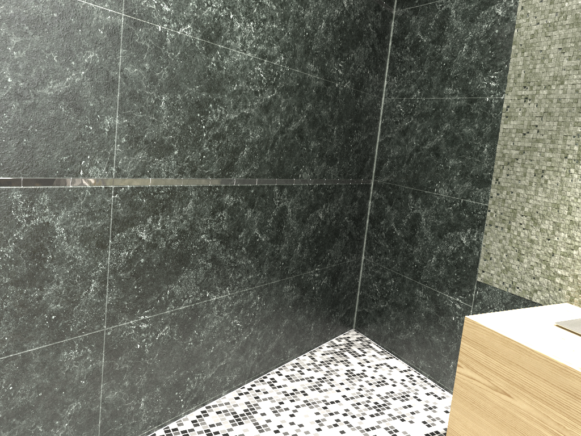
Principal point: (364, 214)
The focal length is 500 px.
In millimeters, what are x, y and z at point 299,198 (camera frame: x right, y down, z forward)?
(-354, -83, 2703)

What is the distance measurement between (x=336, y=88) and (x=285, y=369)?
1622mm

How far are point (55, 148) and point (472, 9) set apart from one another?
84.0 inches

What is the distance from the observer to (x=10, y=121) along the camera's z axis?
1411 mm

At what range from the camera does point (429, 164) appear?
9.67 ft

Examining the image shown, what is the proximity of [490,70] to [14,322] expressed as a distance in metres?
2.30

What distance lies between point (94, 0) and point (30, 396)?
128 centimetres

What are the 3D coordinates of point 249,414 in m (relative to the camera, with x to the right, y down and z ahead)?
(-0.54, 0.93, 2.31)

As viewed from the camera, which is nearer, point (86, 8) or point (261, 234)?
point (86, 8)

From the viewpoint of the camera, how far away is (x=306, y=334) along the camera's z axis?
300 centimetres

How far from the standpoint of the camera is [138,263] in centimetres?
187

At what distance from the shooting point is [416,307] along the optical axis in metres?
3.00

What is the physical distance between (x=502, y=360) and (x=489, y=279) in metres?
0.90

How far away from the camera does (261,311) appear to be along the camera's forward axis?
8.47 ft

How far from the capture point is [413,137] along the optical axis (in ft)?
10.1

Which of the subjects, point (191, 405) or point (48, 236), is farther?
point (191, 405)

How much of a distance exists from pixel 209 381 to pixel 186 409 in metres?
0.16

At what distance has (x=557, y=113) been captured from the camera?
2.25 m

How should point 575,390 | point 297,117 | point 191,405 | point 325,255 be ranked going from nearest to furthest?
1. point 575,390
2. point 191,405
3. point 297,117
4. point 325,255

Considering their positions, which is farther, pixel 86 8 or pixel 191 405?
pixel 191 405

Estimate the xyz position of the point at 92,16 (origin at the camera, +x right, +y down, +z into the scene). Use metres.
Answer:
(-0.86, -0.62, 1.56)

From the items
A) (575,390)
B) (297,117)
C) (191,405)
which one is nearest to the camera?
(575,390)

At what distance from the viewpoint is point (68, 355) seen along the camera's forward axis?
1.69 metres
